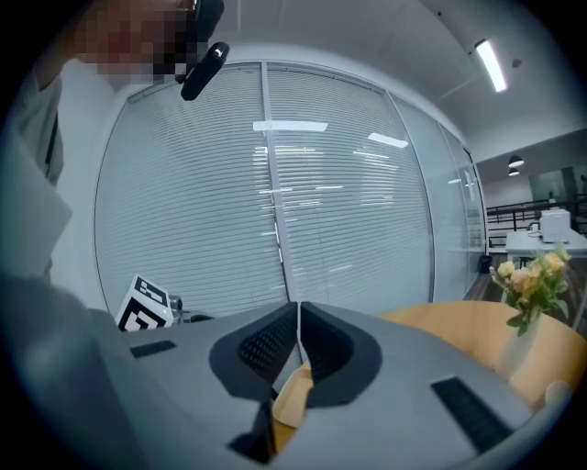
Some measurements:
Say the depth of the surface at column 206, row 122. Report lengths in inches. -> 20.0 in
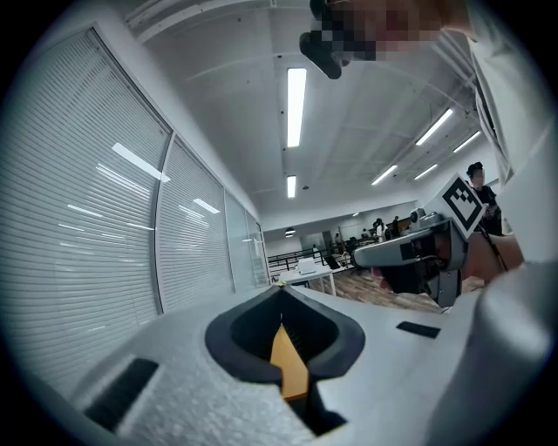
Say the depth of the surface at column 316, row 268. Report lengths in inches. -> 100.0 in
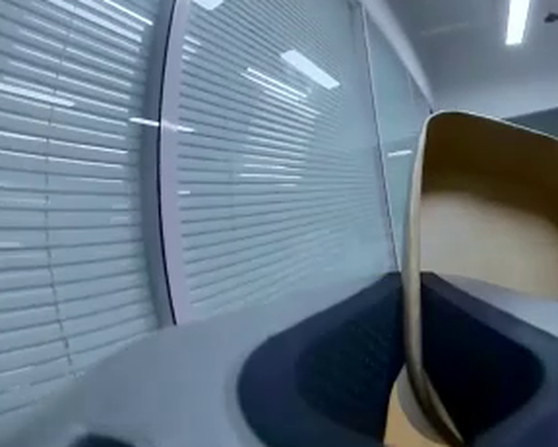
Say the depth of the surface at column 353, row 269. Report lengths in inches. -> 40.7 in
